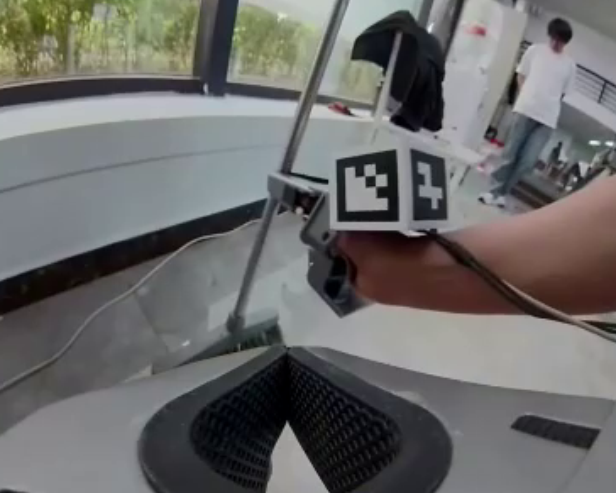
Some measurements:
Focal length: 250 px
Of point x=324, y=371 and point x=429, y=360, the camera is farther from point x=429, y=360.
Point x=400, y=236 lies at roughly 20.2 cm from the camera.
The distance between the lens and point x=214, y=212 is 70.5 cm.
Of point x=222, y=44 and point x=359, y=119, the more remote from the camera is point x=359, y=119.
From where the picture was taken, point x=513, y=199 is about 183.6 cm away.
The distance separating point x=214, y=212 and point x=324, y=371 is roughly 68.9 cm.
